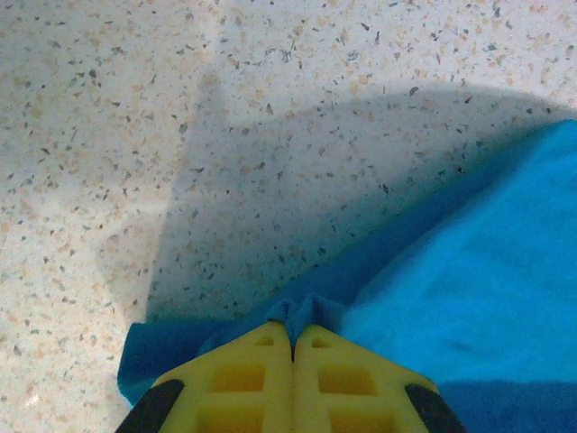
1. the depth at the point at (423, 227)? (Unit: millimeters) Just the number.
142
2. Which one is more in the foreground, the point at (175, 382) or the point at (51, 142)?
point at (175, 382)
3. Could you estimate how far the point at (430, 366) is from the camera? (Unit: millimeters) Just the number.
154
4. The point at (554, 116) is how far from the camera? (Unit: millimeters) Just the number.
147
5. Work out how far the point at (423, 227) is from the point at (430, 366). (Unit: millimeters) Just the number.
63
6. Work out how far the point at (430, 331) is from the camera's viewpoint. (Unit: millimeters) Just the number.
148
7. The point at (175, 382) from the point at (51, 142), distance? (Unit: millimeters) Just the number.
110
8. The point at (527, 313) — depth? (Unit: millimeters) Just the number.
152
